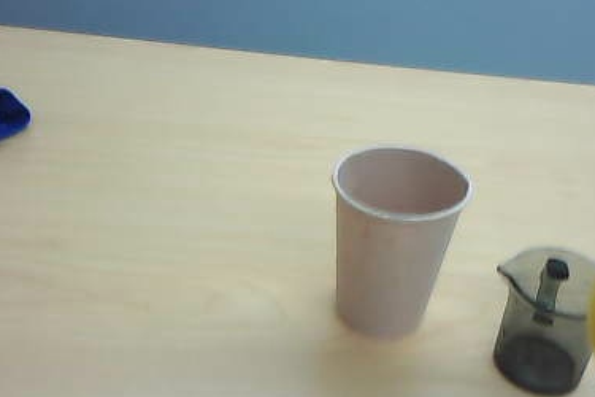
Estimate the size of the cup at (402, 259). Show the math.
Real size ≈ 10.8 cm
Edge pixels: (402, 146), (402, 335)
Size in the image = 335 - 146 = 189 px
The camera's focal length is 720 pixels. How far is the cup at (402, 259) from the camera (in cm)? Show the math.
Depth = focal length · real size / size in the image = 720 · 10.8 / 189 = 41.1 cm
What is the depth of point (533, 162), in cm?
61.5
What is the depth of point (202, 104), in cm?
63.0
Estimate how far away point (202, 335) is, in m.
0.398
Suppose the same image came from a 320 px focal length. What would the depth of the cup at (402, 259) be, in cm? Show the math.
Depth = focal length · real size / size in the image = 320 · 10.8 / 189 = 18.3 cm
